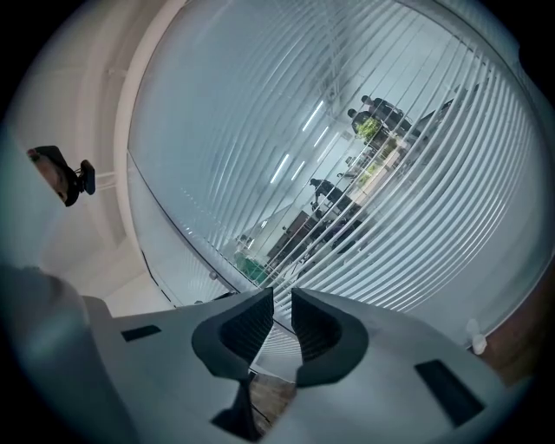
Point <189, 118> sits 28.3 cm from the camera.
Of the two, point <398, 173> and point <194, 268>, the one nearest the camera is point <398, 173>.
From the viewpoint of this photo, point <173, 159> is 35.8 cm away.
